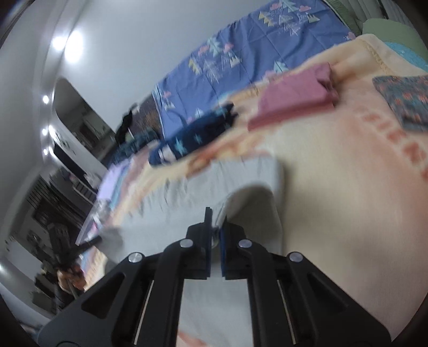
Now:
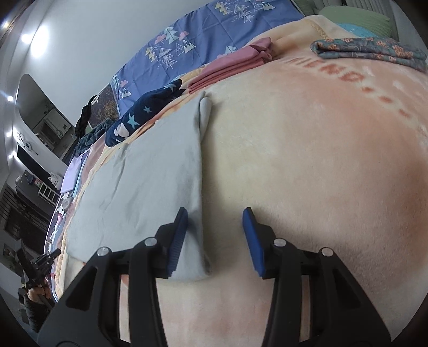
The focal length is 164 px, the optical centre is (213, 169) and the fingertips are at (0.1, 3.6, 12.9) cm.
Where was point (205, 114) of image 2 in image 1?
[280, 186]
